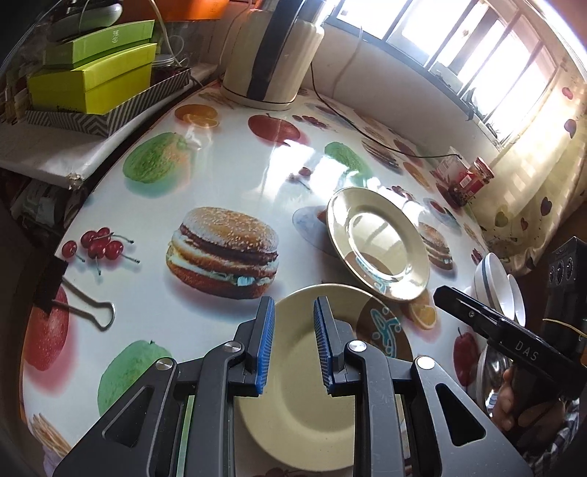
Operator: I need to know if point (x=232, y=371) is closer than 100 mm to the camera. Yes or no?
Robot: yes
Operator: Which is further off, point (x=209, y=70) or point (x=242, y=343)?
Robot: point (x=209, y=70)
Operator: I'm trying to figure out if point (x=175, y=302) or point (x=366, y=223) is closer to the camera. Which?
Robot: point (x=175, y=302)
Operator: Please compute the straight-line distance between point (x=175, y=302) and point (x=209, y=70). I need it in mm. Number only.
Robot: 548
